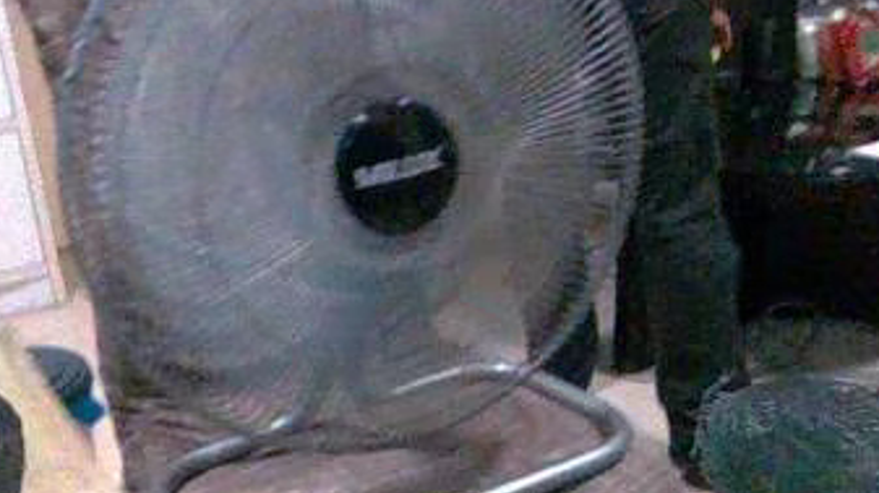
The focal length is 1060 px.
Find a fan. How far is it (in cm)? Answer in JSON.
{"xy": [353, 97], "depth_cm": 69.7}
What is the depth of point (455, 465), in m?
0.86
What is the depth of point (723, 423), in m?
0.10
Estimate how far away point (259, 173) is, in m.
0.69
